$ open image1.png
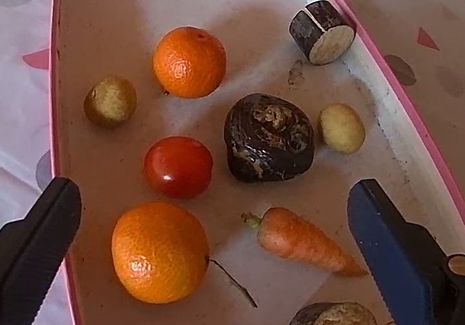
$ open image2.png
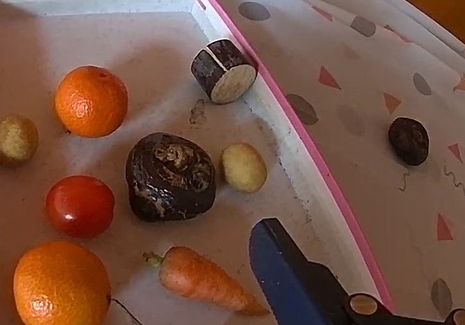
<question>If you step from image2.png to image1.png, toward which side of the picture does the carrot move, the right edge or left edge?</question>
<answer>right edge</answer>
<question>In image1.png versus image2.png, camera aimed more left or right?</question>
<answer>left</answer>
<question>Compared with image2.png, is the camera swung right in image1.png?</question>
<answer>no</answer>
